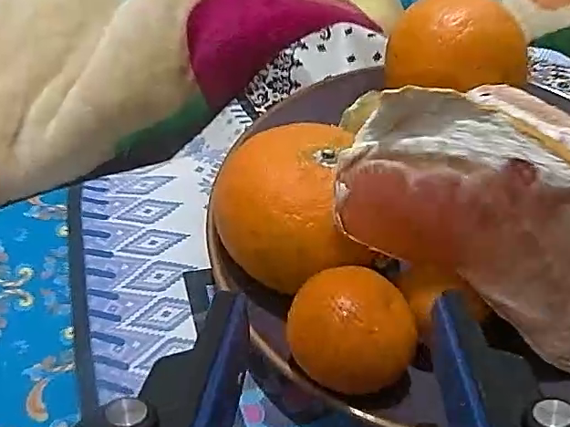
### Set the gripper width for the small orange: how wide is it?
approximately 1.5 inches

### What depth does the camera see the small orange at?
approximately 5.7 inches

